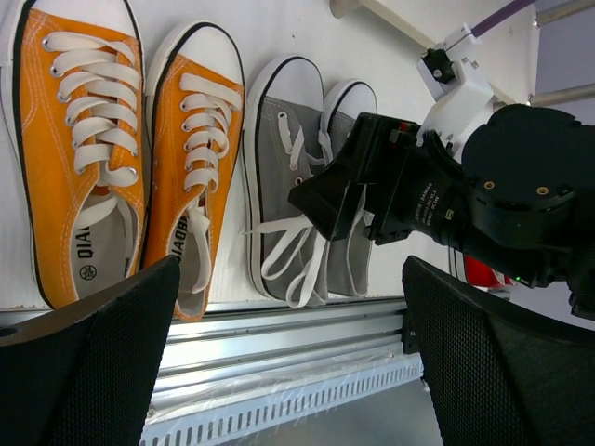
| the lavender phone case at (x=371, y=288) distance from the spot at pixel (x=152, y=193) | not visible |
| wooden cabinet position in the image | not in the image |
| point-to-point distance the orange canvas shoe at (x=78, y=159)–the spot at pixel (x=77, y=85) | 2.0 inches |
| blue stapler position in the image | blue stapler not found |
